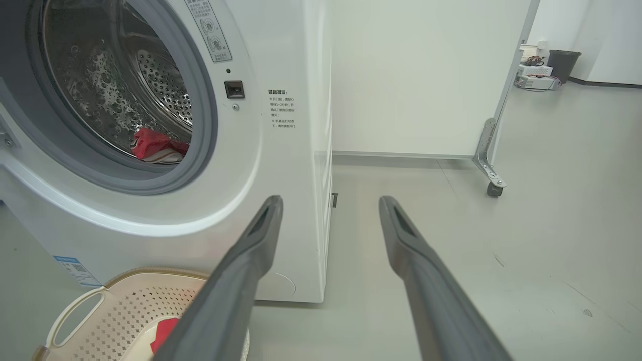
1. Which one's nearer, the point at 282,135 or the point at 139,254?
The point at 282,135.
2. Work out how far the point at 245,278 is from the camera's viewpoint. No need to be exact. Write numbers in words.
Seven centimetres.
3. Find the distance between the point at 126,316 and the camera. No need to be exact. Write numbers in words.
Forty-three centimetres.
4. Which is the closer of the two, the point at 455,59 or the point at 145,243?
The point at 145,243.
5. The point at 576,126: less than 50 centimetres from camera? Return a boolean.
False
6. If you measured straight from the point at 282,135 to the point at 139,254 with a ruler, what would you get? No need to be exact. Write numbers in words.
Thirty-seven centimetres.
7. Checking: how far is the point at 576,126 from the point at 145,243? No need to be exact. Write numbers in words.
One hundred ninety-eight centimetres.
